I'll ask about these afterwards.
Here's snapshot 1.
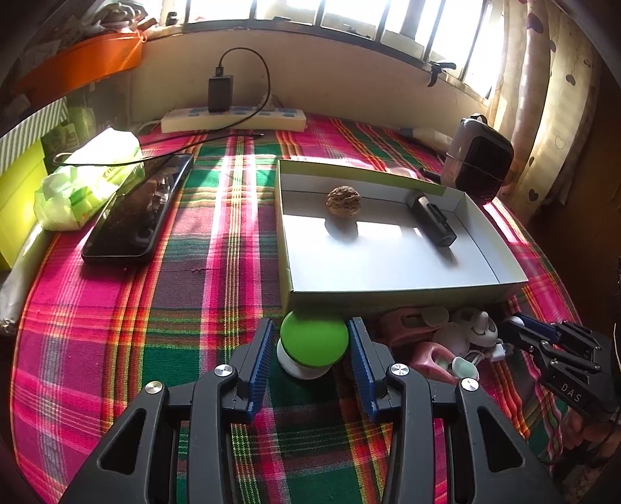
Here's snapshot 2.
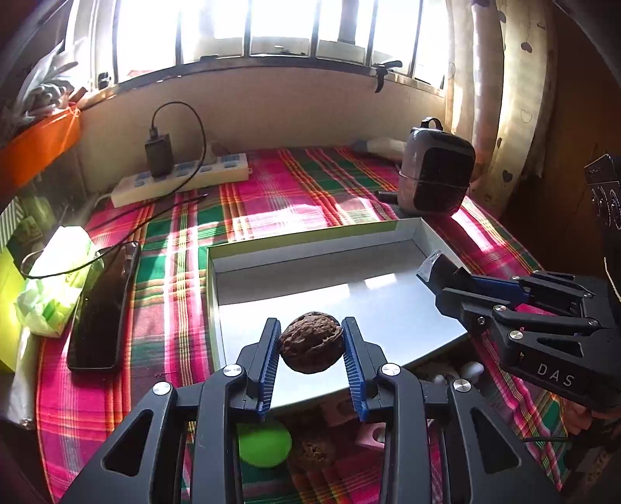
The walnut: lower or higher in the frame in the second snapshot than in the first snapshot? Lower.
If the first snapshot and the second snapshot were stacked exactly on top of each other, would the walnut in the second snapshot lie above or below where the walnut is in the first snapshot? Below.
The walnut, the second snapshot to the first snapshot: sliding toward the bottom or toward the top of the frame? Toward the top.
